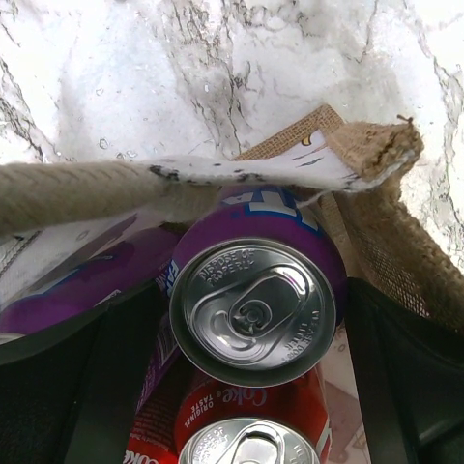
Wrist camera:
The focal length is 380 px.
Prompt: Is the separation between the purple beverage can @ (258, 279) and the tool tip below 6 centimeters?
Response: Yes.

